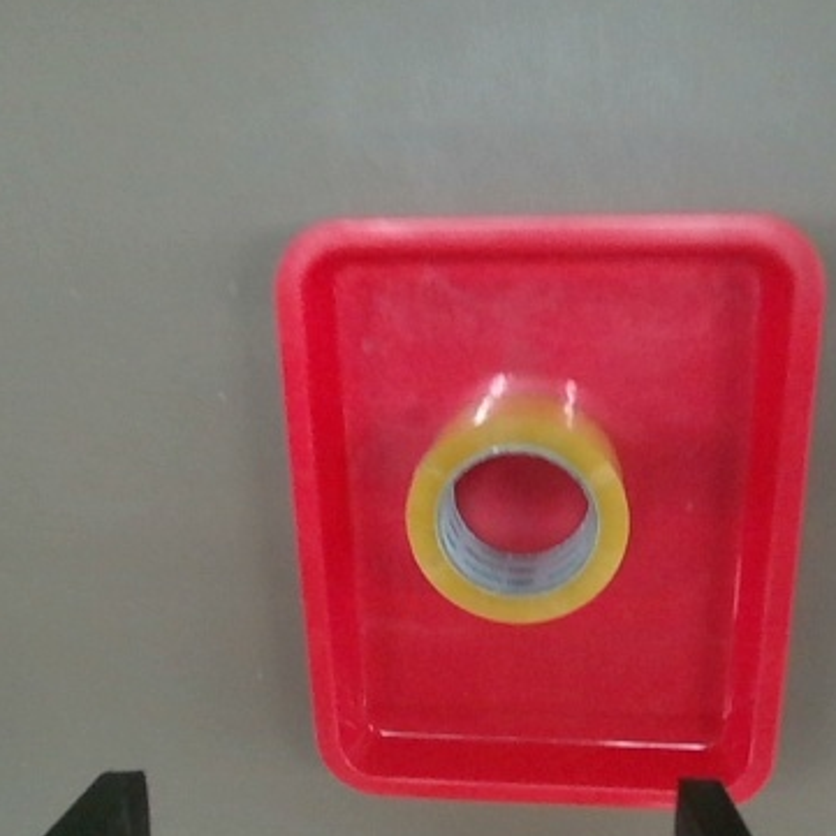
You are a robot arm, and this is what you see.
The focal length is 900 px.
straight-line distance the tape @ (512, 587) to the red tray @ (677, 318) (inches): 6.4
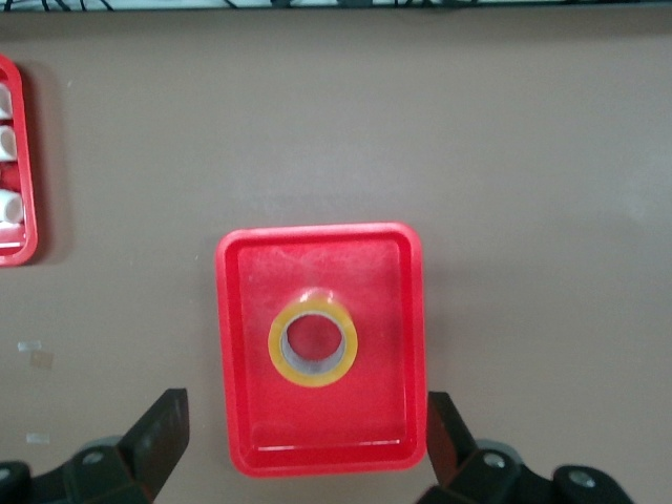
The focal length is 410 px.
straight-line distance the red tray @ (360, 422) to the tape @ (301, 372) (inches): 5.0
